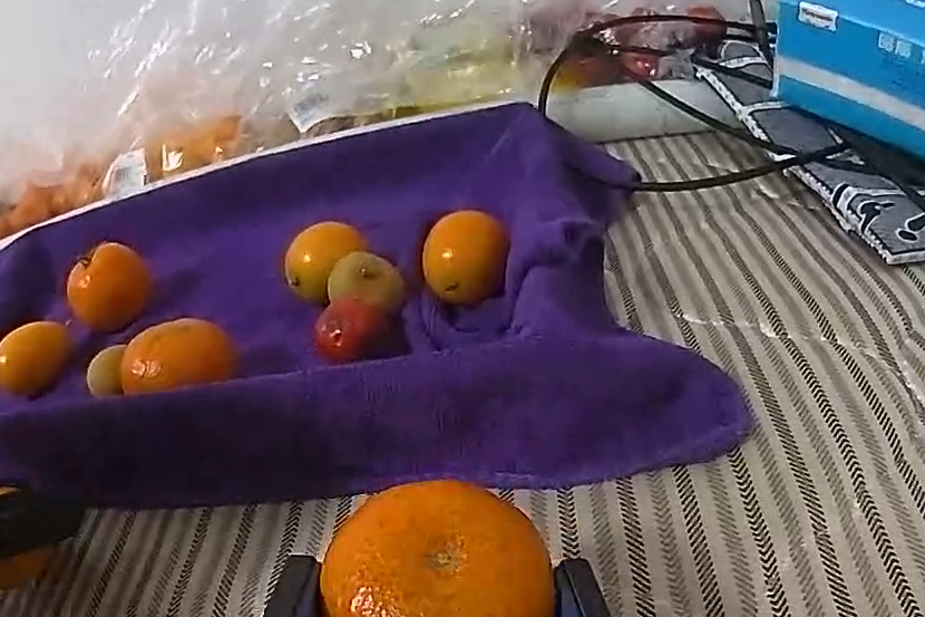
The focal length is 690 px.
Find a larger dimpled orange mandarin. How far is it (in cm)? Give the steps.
Position in the image: (439, 599)
Edges: (321, 610), (553, 590)
Size in pixels = √((553 − 321)² + (610 − 590)²) = 233 px
True size ≈ 3.7 cm
Depth = focal length × true size / size in pixels = 690 × 3.7 / 233 = 11.0 cm
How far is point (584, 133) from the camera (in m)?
0.347
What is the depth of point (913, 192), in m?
0.220
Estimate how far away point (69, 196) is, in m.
0.494
